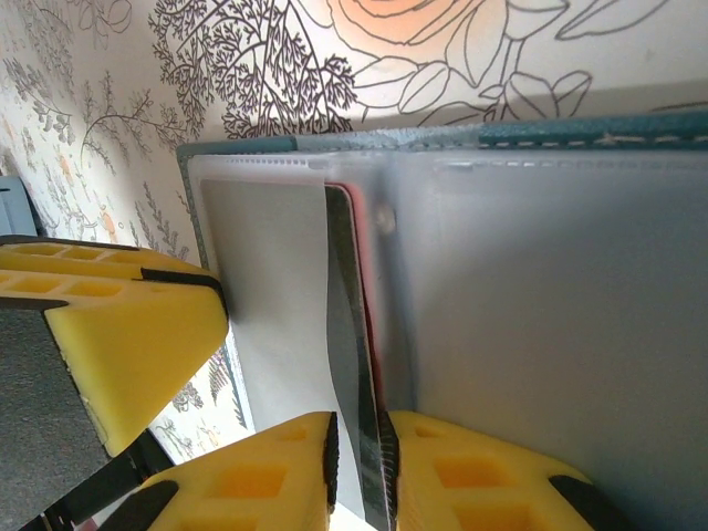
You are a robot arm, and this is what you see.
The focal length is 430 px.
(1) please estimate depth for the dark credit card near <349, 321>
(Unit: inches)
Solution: Roughly 3.6 in
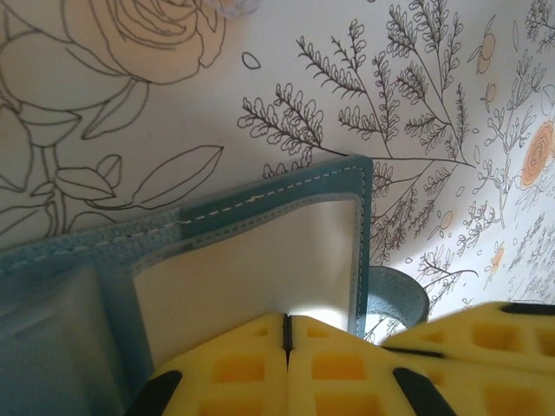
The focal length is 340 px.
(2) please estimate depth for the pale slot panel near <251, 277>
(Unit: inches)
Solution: Roughly 3.2 in
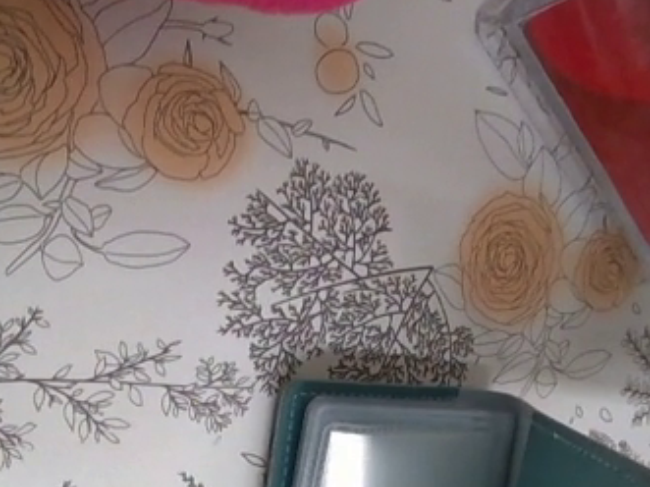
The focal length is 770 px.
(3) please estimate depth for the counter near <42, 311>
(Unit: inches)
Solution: Roughly 6.4 in
